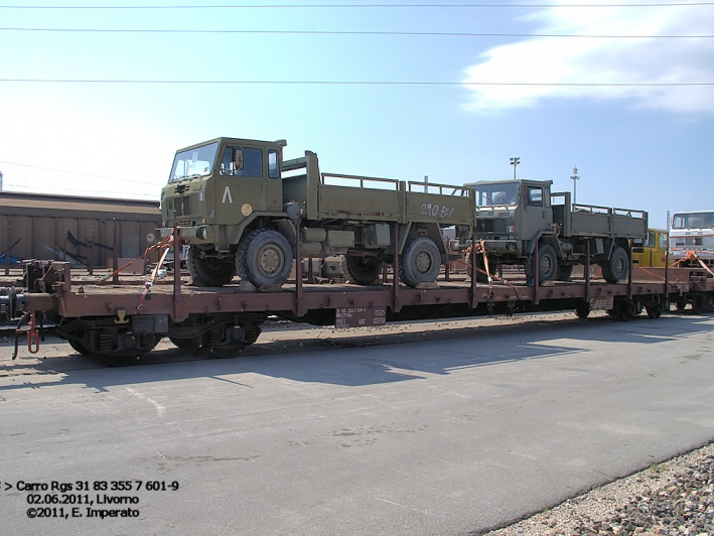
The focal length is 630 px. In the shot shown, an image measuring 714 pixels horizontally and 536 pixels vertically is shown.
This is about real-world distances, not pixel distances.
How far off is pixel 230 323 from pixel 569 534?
710cm

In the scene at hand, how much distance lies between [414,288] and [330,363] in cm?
350

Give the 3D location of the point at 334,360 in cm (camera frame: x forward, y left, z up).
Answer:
(1028, 36, -150)

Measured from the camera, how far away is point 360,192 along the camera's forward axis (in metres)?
11.7

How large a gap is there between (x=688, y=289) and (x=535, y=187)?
310 inches

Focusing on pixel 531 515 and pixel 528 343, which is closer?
pixel 531 515

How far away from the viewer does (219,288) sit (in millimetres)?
11039

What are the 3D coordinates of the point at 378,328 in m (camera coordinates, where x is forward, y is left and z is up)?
(15.50, -0.52, -1.49)

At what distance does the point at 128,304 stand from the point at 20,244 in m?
12.2

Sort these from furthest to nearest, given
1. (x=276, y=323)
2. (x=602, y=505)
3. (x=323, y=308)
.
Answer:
(x=276, y=323)
(x=323, y=308)
(x=602, y=505)

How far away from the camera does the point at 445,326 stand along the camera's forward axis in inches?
638

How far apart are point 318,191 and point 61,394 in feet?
18.1

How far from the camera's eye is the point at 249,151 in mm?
10542

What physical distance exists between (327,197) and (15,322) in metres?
7.18

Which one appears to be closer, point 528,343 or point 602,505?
point 602,505

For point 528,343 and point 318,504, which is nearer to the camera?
point 318,504

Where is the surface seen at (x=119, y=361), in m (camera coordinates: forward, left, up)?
(9.29, 3.52, -1.38)

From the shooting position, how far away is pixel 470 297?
1339 cm

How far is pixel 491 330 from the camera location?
50.2 ft

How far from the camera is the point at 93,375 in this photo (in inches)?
335

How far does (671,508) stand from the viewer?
4.51 meters

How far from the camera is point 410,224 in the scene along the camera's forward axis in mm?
12582

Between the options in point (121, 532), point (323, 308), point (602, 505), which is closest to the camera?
point (121, 532)
